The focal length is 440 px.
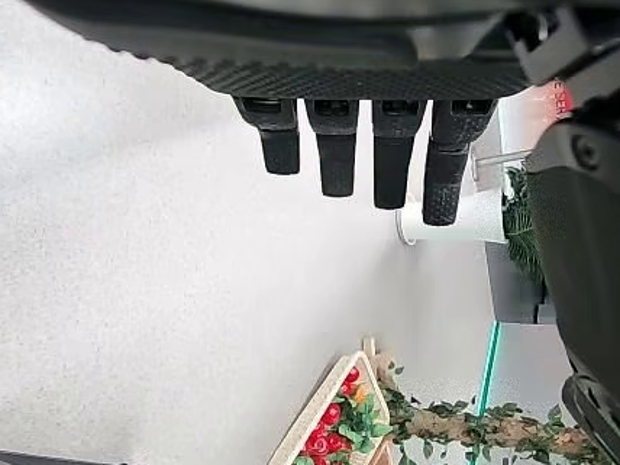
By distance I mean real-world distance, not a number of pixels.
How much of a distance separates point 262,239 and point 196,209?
222 millimetres

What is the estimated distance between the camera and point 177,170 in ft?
3.019

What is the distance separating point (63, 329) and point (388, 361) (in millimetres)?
1108

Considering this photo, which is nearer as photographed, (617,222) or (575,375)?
(617,222)

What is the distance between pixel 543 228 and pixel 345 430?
1270 millimetres

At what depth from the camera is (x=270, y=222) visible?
1.159 m

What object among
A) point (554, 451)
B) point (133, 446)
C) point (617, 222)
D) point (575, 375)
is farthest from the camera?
point (554, 451)

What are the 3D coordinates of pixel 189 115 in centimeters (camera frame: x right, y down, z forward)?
(-24.7, -24.7, 95.4)

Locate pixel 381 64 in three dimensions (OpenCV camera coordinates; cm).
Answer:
(1.1, -2.5, 6.3)

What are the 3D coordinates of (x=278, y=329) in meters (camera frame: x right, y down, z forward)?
(-0.075, 0.249, 1.156)

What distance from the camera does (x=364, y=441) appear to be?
4.044 feet

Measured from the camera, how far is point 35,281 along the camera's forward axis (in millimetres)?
698

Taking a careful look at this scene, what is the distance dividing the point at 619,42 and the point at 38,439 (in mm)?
827

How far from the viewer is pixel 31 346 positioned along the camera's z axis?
2.256 feet

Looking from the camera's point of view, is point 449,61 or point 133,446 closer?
point 449,61

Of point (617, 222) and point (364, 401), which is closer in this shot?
point (617, 222)

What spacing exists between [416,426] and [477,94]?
1.438m

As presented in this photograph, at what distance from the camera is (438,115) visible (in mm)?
128

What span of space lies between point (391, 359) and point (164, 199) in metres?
1.090

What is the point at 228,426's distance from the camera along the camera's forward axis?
0.985m

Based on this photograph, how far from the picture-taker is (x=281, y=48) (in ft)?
0.201

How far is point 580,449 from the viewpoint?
111.0cm

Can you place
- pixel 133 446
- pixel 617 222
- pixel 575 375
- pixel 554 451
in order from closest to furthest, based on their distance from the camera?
pixel 617 222 < pixel 575 375 < pixel 133 446 < pixel 554 451
